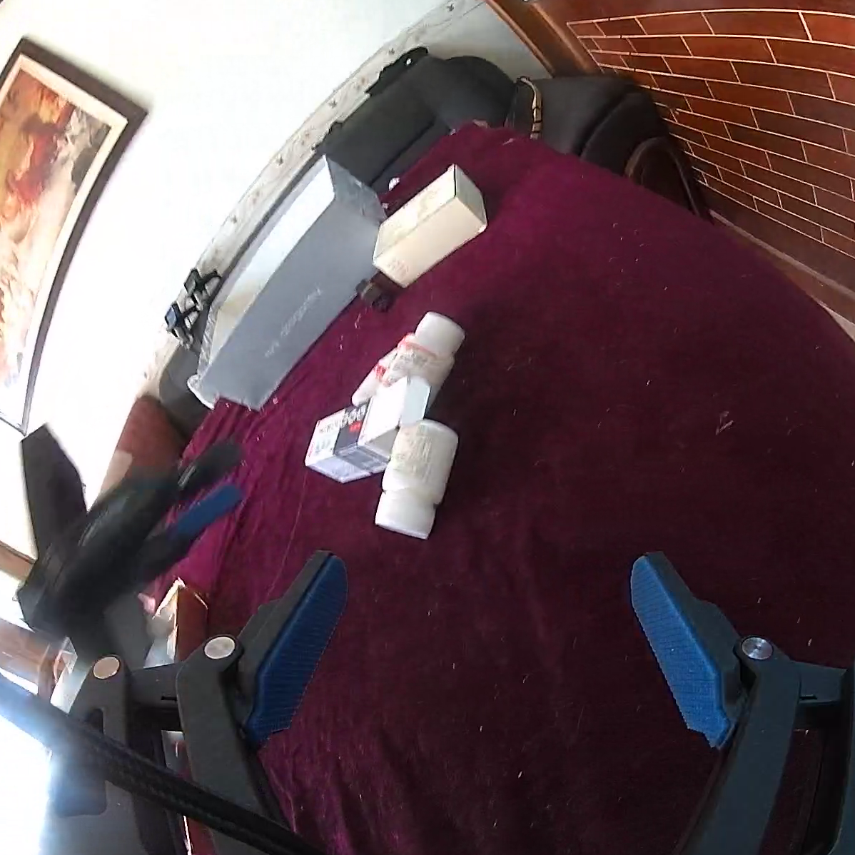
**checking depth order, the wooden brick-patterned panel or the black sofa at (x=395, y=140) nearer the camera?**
the wooden brick-patterned panel

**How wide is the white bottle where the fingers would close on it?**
33mm

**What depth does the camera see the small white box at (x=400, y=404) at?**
239mm

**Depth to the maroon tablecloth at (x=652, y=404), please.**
177mm

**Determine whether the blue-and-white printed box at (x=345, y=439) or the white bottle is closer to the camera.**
the white bottle

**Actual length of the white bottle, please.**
61mm

